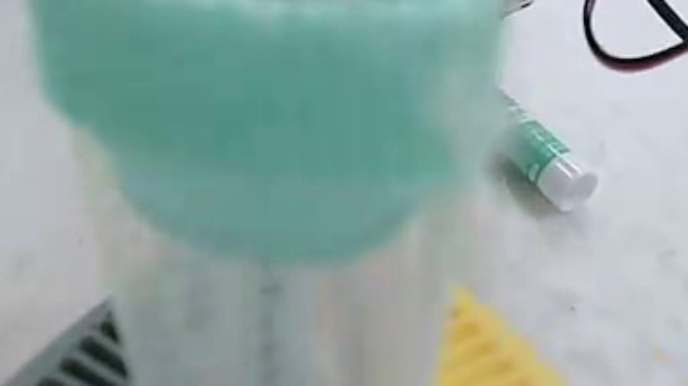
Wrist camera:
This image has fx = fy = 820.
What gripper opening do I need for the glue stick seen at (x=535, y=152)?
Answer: around 2.0 cm
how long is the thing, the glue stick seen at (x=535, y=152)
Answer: around 4.3 cm
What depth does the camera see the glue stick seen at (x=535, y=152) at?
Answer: around 33.0 cm
